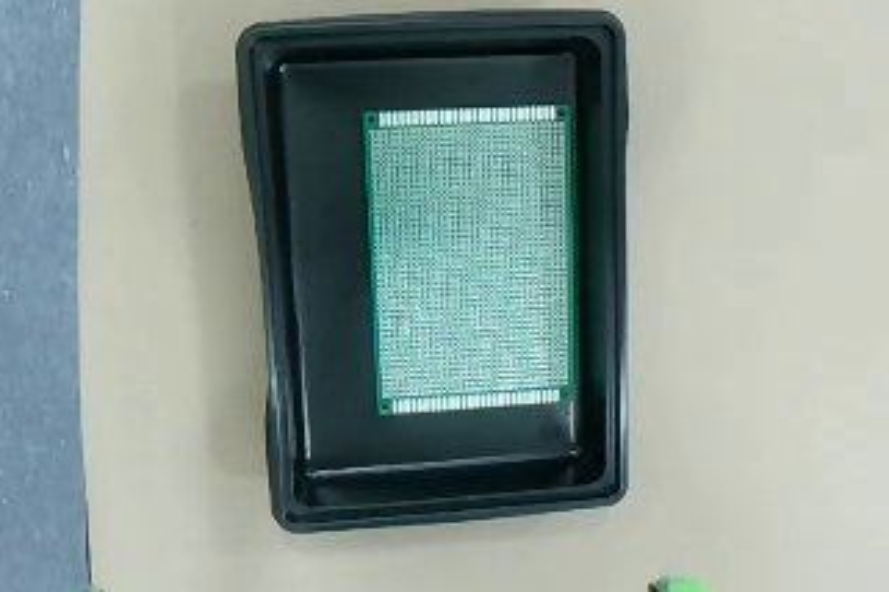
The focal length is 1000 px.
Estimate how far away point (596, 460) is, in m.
0.384
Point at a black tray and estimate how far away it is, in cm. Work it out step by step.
Position in the image: (353, 463)
Edge pixels: (428, 16), (460, 518)
Size in pixels = √((460 - 428)² + (518 - 16)²) = 503 px
True size ≈ 18.9 cm
Depth = focal length × true size / size in pixels = 1000 × 18.9 / 503 = 37.6 cm
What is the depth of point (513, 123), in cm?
37.7
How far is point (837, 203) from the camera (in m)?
0.398
